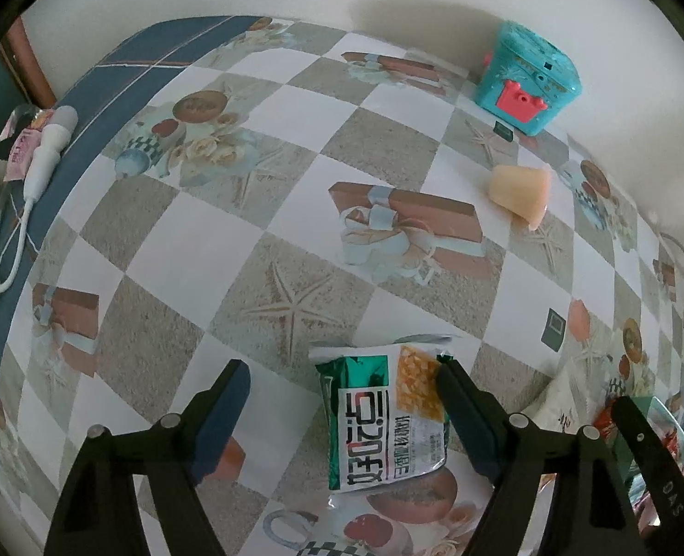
[INFO] closer to camera (the white packet at column 562, row 407 vs the peach jelly cup at column 520, row 191): The white packet.
[INFO] the teal toy box at column 529, row 85 camera range: 150 millimetres.
[INFO] camera-to-green-and-white snack packet at column 384, row 414 distance: 98 millimetres.
[INFO] camera depth of the checked tablecloth at column 168, row 230: 140 millimetres.
[INFO] distance from camera to pixel column 463, row 507: 108 millimetres.
